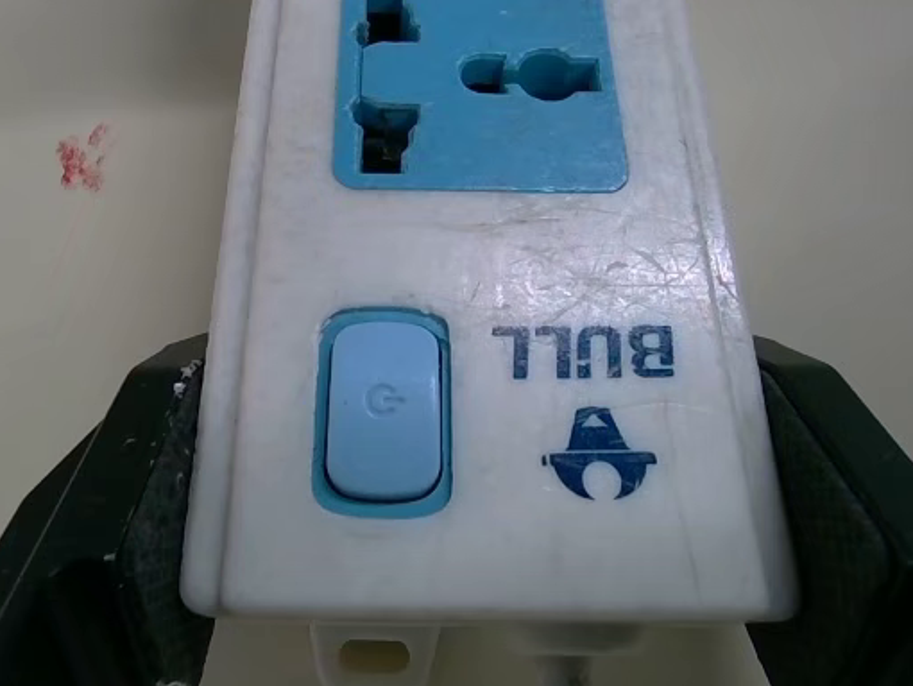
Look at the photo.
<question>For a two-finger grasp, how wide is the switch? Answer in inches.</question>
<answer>Probably around 0.4 inches.</answer>
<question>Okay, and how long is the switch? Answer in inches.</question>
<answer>I'd put the switch at 0.7 inches.</answer>
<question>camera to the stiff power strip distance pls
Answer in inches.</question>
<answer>Roughly 2.7 inches.</answer>
